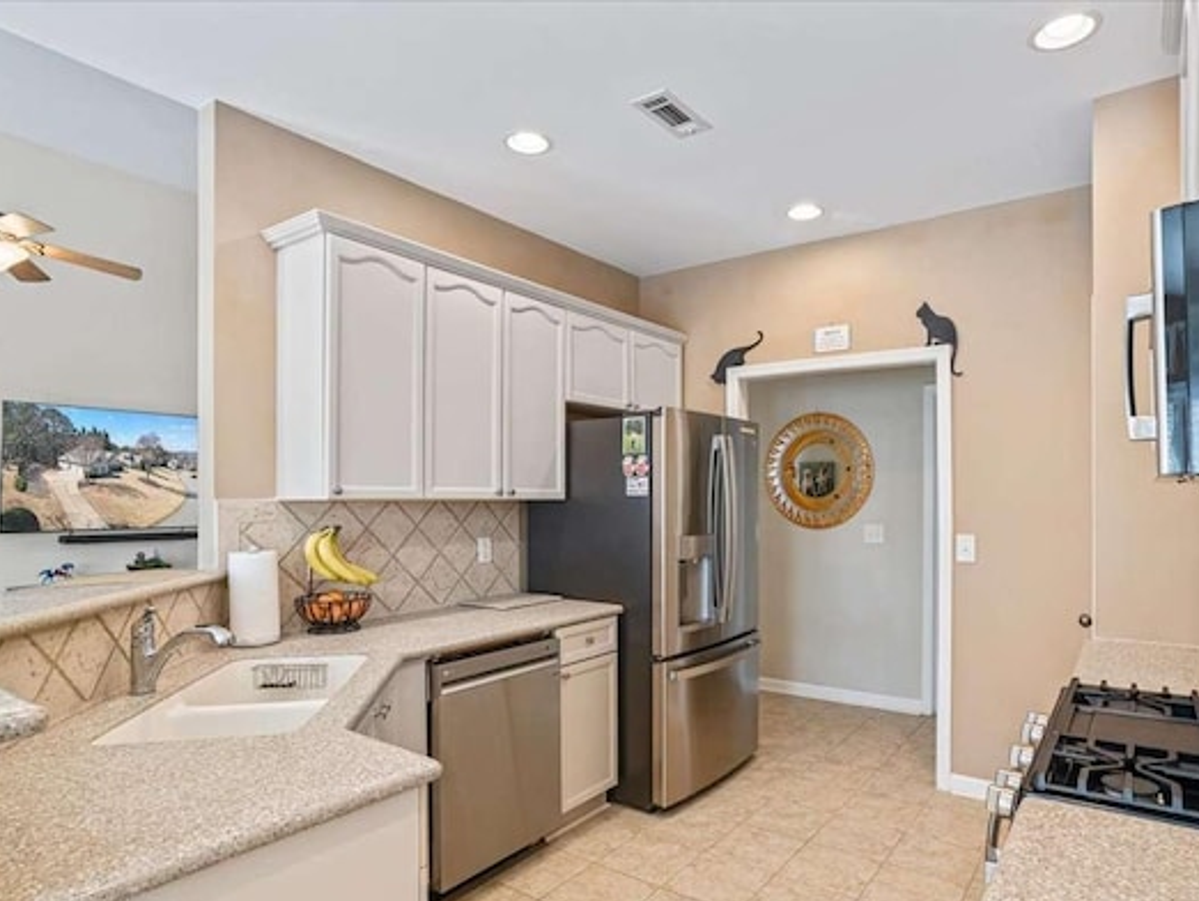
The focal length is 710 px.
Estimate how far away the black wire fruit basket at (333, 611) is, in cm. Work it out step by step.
Opposite edges: (294, 603), (372, 603)
Physical size ≈ 27.7 cm
Apparent size = 372 - 294 = 78 px
Depth = focal length × physical size / apparent size = 710 × 27.7 / 78 = 252.1 cm
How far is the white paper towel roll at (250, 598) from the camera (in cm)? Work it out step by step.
Opposite edges: (253, 549), (256, 646)
Physical size ≈ 31.9 cm
Apparent size = √((256 - 253)² + (646 - 549)²) = 97 px
Depth = focal length × physical size / apparent size = 710 × 31.9 / 97 = 233.5 cm
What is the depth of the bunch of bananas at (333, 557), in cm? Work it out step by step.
Opposite edges: (322, 527), (369, 587)
Physical size ≈ 27.3 cm
Apparent size = √((369 - 322)² + (587 - 527)²) = 76 px
Depth = focal length × physical size / apparent size = 710 × 27.3 / 76 = 255.0 cm
